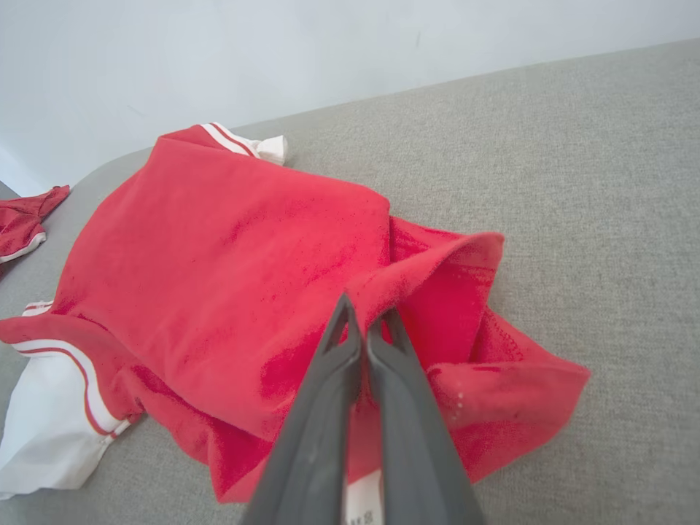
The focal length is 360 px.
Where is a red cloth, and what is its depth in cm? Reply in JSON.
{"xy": [229, 241], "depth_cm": 24.4}
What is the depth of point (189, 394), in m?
0.19
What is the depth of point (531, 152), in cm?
24.1
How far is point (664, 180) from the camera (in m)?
0.19
